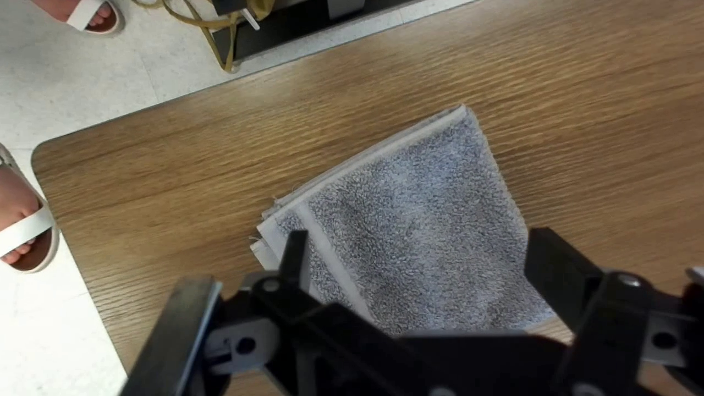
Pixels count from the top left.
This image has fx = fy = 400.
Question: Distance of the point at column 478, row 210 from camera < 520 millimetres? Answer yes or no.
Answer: Yes.

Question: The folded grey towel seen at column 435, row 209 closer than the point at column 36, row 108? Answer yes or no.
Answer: Yes.

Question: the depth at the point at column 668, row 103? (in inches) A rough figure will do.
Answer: Around 11 inches.

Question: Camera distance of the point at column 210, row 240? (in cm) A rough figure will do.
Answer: Around 31 centimetres.

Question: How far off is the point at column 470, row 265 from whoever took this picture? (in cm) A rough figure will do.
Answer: Around 28 centimetres.

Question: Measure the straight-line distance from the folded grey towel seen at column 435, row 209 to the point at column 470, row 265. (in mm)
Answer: Around 46 millimetres.

